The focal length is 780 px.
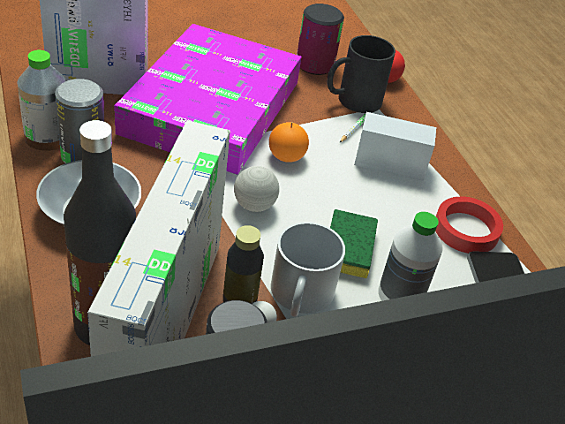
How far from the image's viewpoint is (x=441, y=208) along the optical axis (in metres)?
1.168

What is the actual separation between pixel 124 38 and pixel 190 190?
19.24 inches

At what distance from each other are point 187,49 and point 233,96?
151mm

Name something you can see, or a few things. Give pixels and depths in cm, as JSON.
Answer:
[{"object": "box", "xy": [166, 249], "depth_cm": 78.8}, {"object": "mug", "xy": [364, 73], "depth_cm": 131.5}, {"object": "sponge", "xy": [356, 240], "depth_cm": 109.3}]

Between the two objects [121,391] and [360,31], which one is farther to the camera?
[360,31]

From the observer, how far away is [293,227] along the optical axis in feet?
3.344

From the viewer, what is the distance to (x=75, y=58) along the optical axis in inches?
49.88

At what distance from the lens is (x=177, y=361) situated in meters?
0.504

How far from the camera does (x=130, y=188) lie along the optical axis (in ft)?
3.671

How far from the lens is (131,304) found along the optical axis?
732 millimetres

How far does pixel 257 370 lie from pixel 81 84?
70.7cm

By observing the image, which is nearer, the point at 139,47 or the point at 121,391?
the point at 121,391

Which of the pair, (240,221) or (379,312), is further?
(240,221)

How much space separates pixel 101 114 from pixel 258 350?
69.3 centimetres

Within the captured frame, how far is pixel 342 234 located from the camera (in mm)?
1099

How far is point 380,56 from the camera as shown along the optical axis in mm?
1367

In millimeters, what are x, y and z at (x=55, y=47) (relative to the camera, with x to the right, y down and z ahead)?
(-364, -264, 1250)

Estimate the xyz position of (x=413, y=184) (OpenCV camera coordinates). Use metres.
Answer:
(0.210, -0.045, 1.241)
